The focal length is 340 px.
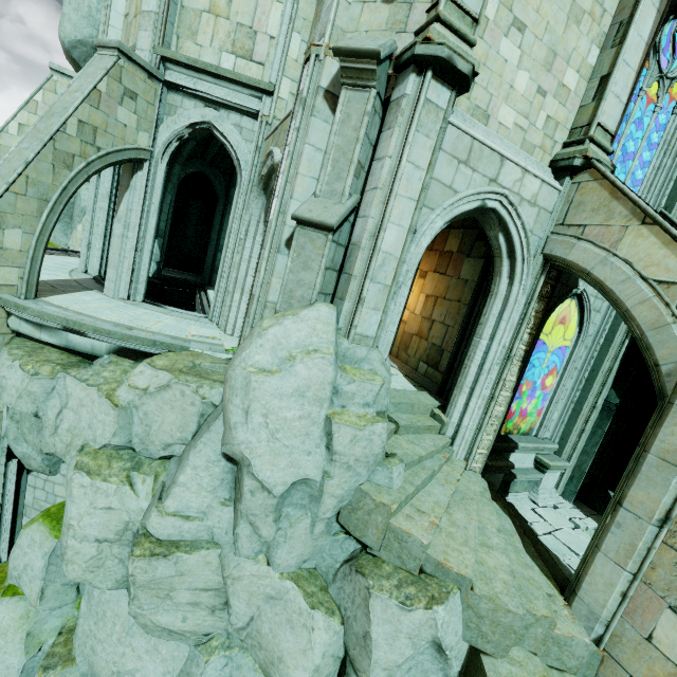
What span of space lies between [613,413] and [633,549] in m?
5.80

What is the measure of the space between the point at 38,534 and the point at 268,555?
19.7 feet

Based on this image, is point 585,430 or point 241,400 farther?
point 585,430

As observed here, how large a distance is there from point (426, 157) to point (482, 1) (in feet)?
7.90

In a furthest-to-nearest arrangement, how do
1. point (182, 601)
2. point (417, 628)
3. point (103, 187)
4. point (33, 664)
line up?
point (103, 187) > point (33, 664) > point (182, 601) > point (417, 628)

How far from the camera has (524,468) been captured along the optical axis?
987 centimetres

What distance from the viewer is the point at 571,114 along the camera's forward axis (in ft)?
23.7

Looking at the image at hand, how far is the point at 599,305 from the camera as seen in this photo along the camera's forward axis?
955 centimetres

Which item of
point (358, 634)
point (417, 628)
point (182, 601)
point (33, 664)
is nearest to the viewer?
point (417, 628)

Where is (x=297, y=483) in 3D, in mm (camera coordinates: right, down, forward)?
(-645, 2305, 5363)

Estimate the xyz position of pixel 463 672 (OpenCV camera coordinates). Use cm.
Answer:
(197, 525, 533)

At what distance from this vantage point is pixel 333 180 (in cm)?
587

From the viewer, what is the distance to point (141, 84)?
29.8 feet

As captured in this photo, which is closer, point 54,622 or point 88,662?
point 88,662

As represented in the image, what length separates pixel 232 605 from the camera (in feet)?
19.7

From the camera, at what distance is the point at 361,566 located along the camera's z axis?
5418 millimetres

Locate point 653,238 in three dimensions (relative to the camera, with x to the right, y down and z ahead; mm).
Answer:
(5335, -1695, 5738)

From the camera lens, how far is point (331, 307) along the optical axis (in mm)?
5770

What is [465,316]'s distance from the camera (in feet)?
30.1

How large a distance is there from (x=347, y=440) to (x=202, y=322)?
293 inches

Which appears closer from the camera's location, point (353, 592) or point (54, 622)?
point (353, 592)

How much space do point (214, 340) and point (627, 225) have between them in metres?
9.46

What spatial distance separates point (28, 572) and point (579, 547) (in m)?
13.0
